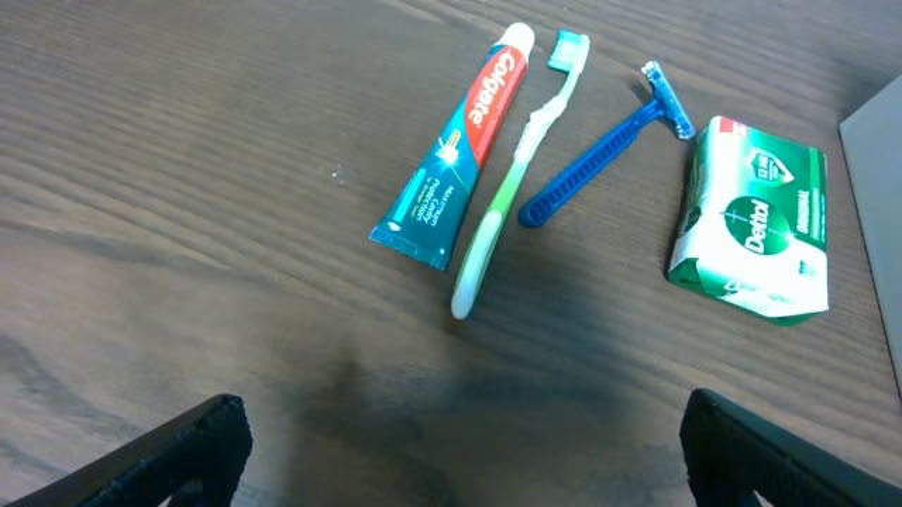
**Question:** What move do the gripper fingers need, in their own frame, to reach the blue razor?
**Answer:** 11.1 centimeters right / 3.7 centimeters up / 17.6 centimeters forward

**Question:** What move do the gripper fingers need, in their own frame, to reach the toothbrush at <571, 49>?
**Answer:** 6.6 centimeters right / 6.3 centimeters up / 21.1 centimeters forward

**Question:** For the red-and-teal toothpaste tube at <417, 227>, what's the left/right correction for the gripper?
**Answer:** 1.5 centimeters left

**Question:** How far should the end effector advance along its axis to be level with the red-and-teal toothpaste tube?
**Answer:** 10.9 centimeters

